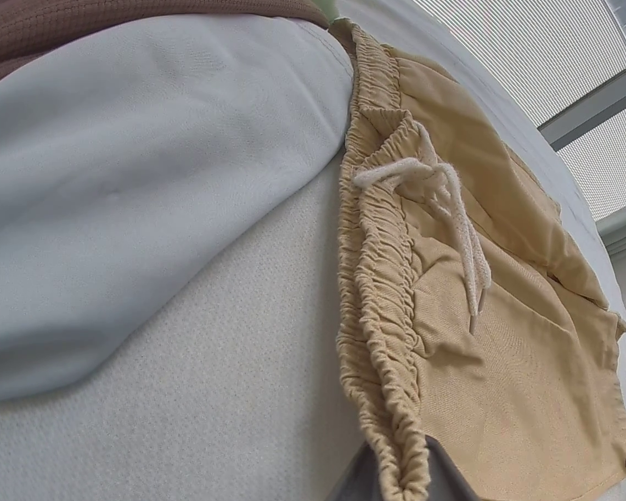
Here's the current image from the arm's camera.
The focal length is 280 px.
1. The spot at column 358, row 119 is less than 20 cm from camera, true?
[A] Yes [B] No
A
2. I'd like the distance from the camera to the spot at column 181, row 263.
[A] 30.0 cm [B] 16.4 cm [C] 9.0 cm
C
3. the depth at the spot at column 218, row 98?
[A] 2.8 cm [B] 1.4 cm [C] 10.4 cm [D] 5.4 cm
C
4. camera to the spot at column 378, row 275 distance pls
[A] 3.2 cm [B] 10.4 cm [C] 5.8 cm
B
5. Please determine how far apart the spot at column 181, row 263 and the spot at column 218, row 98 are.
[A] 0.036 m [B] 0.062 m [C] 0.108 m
B
